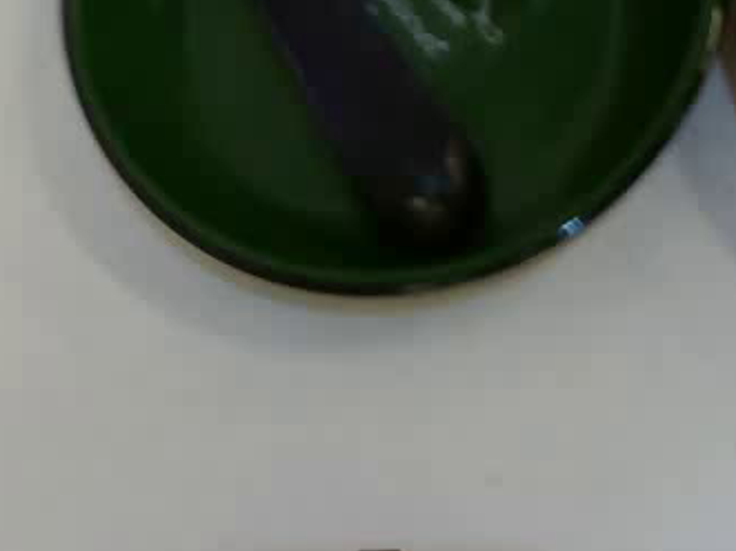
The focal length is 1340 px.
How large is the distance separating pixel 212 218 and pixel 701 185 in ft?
0.531

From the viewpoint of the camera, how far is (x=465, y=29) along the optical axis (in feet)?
1.550

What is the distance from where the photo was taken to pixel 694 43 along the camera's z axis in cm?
42.2

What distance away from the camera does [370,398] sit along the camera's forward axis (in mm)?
446

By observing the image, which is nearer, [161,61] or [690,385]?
[690,385]

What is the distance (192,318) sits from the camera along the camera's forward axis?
0.466 m

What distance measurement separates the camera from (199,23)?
490mm

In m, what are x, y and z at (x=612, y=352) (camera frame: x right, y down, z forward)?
(0.080, 0.025, 0.434)

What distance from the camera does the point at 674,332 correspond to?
0.432 meters

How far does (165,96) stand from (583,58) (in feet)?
0.477

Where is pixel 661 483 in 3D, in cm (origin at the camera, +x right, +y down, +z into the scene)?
(9.3, 6.6, 42.0)

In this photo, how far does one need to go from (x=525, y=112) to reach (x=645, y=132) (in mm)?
52

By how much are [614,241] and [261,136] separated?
0.128m

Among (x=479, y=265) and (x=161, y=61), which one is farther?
(x=161, y=61)

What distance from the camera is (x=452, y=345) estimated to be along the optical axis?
0.445 metres

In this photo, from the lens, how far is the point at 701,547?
0.412m
